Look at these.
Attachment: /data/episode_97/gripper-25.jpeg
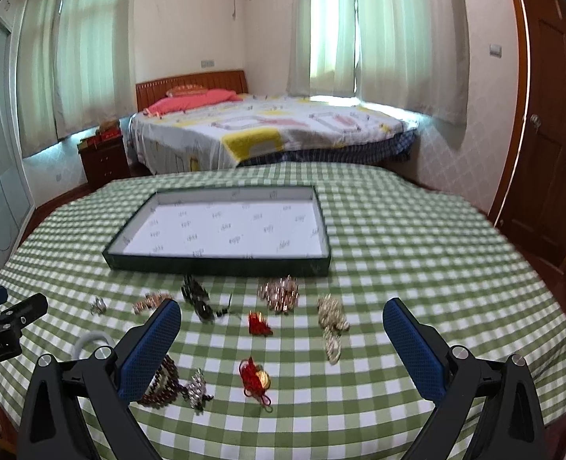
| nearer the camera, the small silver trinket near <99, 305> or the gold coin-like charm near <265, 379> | gold coin-like charm |
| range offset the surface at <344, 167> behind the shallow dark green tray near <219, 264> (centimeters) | 38.6 |
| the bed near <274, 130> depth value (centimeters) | 78.8 |
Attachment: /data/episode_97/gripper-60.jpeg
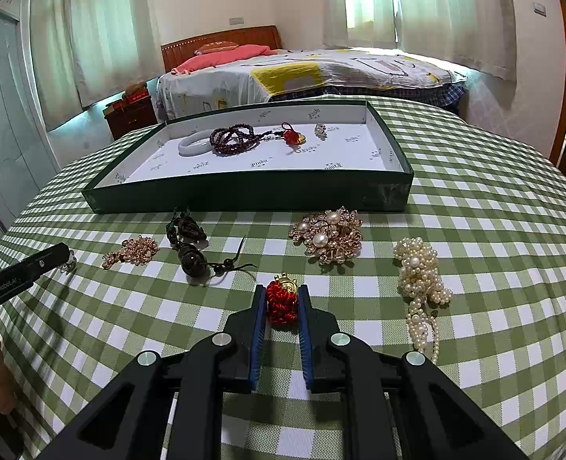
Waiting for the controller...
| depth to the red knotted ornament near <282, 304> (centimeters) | 11.8 |
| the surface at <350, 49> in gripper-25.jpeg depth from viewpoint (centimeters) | 148.3 |
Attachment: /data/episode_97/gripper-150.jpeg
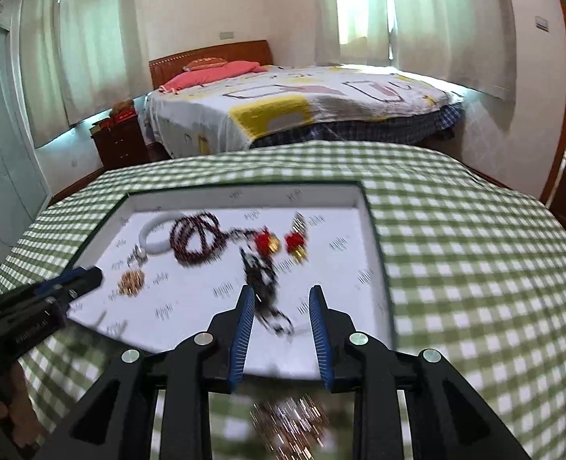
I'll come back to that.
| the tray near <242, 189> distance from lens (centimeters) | 29.0 |
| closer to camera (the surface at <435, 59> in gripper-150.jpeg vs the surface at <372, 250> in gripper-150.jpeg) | surface at <372, 250> in gripper-150.jpeg |
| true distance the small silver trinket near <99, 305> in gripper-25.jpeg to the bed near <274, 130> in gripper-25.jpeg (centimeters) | 73.1 |
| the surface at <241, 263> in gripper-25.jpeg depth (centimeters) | 29.1 |
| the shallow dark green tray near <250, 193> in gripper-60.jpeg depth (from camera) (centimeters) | 18.1 |
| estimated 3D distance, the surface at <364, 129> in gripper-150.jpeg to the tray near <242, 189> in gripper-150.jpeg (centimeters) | 62.1 |
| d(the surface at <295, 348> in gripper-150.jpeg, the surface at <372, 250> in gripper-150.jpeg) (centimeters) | 10.7 |
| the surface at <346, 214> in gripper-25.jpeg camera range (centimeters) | 43.3 |
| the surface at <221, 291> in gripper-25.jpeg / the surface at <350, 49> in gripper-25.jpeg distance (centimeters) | 202.0 |
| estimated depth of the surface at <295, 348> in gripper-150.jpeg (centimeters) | 16.2 |
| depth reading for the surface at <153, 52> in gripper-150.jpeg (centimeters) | 167.9 |
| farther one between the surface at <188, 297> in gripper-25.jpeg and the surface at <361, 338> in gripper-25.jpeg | surface at <188, 297> in gripper-25.jpeg |
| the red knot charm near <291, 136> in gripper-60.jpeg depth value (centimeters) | 27.6 |
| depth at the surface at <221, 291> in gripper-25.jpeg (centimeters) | 28.6 |
